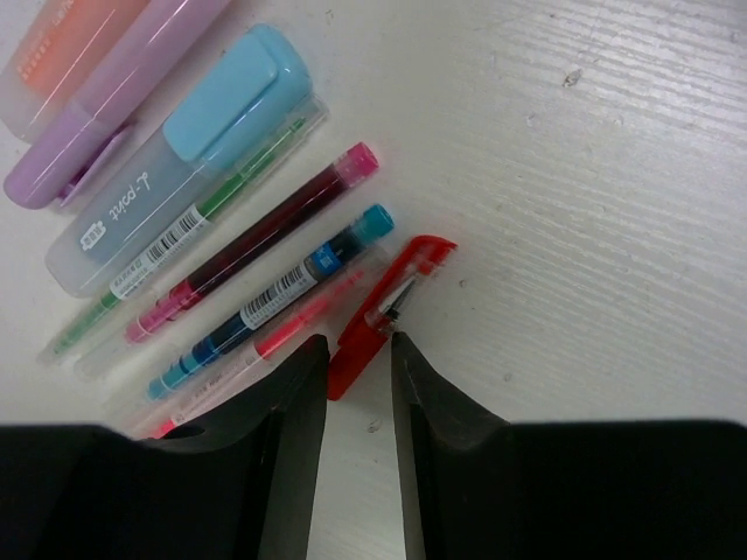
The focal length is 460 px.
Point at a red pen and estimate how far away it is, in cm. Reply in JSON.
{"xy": [371, 326], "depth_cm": 14.6}
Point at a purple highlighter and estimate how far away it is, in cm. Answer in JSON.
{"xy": [58, 168], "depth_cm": 14.6}
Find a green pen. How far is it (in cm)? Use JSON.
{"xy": [203, 215], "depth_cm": 14.8}
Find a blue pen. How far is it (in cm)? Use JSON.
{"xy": [375, 224], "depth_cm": 13.8}
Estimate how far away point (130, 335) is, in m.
0.170
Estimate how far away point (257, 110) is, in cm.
12.9
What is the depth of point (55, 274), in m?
0.163
